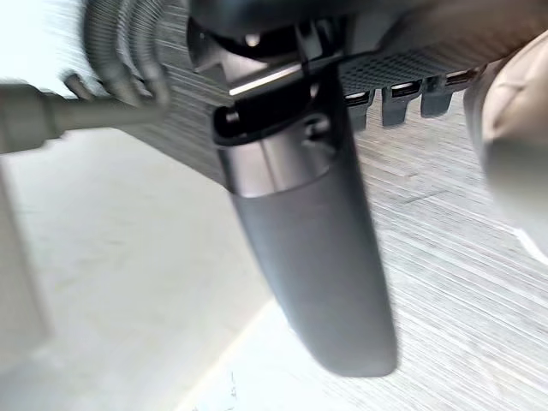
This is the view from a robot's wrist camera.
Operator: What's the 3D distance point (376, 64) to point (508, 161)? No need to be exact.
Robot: 3 in
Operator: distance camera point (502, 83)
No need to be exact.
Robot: 4 in
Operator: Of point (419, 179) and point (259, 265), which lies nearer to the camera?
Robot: point (259, 265)
